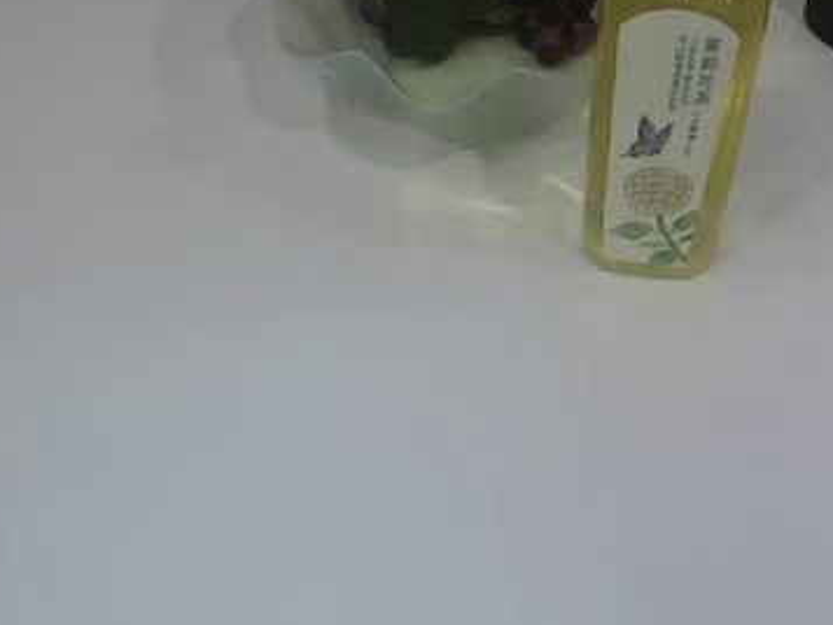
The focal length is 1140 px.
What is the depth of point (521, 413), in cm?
45.8
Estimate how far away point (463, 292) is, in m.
0.50
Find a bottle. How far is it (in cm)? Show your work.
Position in the image: (684, 17)
Opposite edges: (595, 94), (746, 107)
Size in the image = sqrt((746 - 595)**2 + (107 - 94)**2) = 152 px
Physical size ~ 5.8 cm
Distance = focal length * physical size / size in the image = 1140 * 5.8 / 152 = 43.5 cm
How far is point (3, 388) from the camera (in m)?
0.47
